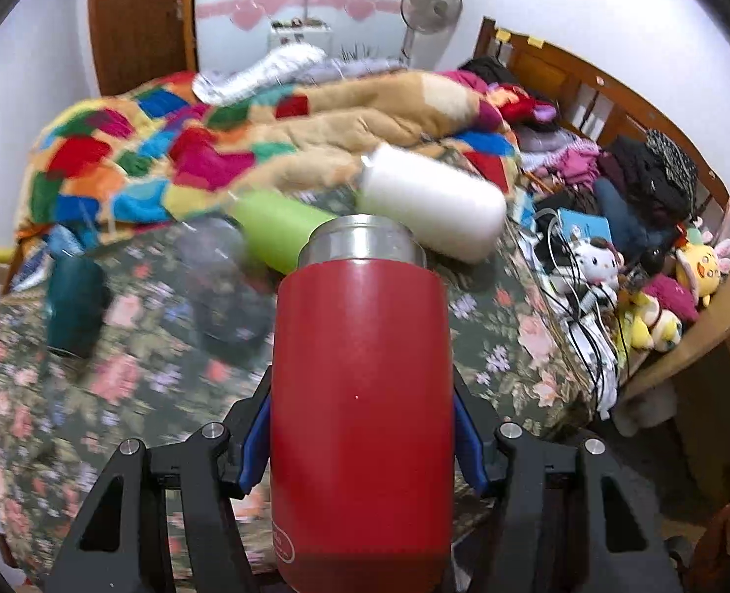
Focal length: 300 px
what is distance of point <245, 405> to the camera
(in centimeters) Its depth is about 8.3 cm.
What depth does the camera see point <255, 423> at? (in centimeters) Depth: 7.6 cm.
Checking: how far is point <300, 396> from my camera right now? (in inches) It's roughly 2.9 in from the lens.
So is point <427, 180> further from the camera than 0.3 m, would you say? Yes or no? no
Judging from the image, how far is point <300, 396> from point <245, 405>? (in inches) Roughly 0.9 in in a straight line.
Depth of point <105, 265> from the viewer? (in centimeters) Point <105, 265> sits about 25.2 cm away.
